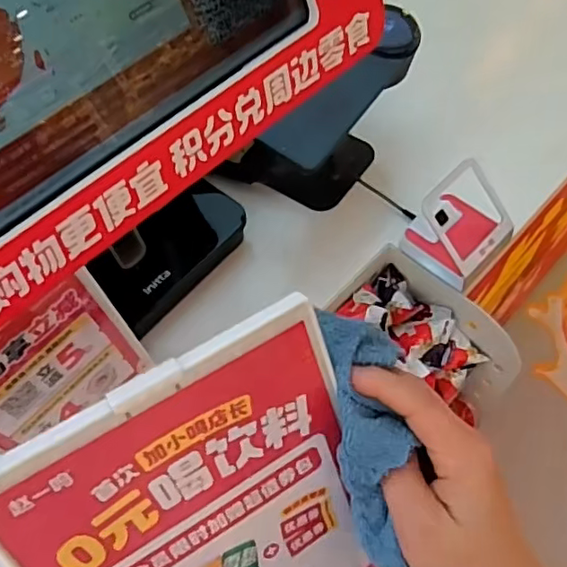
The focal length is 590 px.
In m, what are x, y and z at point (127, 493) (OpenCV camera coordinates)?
(-0.064, 0.087, 0.241)

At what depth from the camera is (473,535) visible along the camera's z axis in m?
0.254

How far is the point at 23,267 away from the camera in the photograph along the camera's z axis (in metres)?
0.347

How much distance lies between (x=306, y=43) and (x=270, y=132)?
160 millimetres

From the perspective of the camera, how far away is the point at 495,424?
5.392ft

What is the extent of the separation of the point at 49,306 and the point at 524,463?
5.222 feet

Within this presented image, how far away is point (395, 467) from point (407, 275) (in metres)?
0.462

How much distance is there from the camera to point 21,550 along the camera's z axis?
0.228 metres

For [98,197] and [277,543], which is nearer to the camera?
[277,543]

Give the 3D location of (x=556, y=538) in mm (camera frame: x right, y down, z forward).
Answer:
(781, 729, 1672)

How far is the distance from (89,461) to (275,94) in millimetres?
283

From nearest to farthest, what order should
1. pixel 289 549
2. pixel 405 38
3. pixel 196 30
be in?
1. pixel 289 549
2. pixel 196 30
3. pixel 405 38

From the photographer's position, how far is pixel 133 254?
0.630m

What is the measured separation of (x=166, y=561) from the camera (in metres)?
0.262

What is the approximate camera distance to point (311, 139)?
569mm

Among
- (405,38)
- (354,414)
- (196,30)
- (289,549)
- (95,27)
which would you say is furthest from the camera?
(405,38)

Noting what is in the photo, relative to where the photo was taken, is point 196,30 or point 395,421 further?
point 196,30

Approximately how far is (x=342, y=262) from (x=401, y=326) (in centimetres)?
37.0

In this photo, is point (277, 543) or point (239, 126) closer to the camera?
point (277, 543)

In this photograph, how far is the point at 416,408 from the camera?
10.43 inches

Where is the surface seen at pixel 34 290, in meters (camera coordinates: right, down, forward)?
(-0.152, 0.004, 0.358)

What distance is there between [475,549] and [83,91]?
1.045 feet

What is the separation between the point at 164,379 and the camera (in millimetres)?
230
